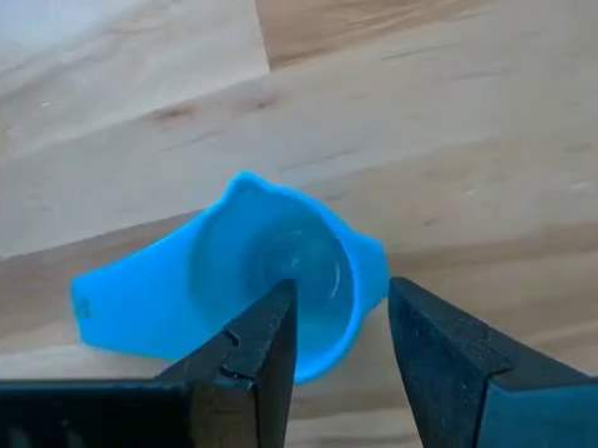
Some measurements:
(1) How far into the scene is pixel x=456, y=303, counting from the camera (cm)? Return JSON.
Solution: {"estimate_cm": 13.9}
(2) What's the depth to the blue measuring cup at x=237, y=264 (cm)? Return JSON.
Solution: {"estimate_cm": 14.5}
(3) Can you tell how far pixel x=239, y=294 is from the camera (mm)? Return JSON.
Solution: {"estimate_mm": 145}
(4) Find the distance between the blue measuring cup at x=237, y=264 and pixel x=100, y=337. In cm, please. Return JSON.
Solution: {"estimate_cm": 7.0}
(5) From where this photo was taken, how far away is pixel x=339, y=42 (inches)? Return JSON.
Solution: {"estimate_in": 5.7}
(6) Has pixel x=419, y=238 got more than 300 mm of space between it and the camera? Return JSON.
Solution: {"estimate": false}
